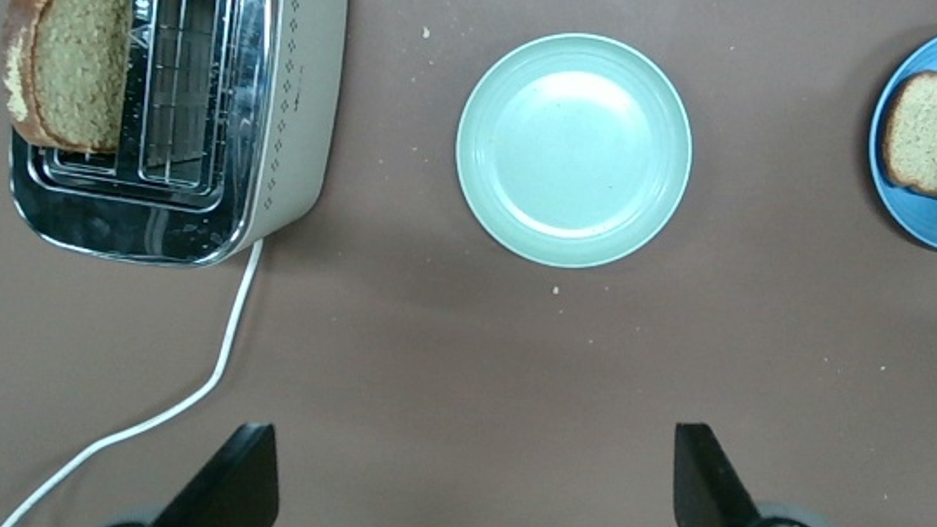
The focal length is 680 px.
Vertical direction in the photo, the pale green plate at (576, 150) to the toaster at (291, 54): up.
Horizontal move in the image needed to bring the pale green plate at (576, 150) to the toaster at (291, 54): left.
